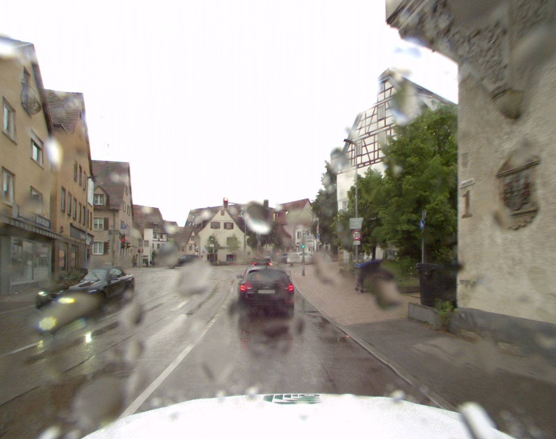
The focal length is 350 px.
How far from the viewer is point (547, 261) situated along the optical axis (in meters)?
4.73

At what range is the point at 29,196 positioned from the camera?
17.9 meters

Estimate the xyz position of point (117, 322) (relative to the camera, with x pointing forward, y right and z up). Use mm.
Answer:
(9066, -4259, -2737)

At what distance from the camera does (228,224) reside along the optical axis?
71.6 meters

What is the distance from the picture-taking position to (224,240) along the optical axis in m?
66.9

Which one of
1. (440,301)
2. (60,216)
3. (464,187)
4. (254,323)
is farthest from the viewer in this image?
(60,216)

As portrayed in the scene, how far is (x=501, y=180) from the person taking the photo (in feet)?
18.8

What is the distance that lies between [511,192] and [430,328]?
3.29m

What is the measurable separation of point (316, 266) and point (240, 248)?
34332mm

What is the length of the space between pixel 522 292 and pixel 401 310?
4935mm

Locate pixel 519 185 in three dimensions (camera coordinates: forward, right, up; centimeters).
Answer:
(529, 369, 48)

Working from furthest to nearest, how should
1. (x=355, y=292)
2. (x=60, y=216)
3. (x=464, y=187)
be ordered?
(x=60, y=216) > (x=355, y=292) > (x=464, y=187)

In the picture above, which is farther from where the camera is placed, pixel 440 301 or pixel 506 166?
pixel 440 301

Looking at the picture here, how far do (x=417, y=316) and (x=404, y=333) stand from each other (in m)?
1.59

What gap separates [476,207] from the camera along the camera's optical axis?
6.28m

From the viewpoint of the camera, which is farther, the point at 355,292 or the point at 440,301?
the point at 355,292

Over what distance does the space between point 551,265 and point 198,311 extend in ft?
30.0

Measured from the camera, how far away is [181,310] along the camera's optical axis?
36.3ft

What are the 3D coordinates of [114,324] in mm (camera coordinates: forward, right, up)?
(8926, -4275, -2735)

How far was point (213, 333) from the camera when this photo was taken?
7.35 meters

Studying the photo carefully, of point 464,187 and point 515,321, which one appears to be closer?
point 515,321

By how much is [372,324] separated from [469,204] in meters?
3.41

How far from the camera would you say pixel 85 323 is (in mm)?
8925
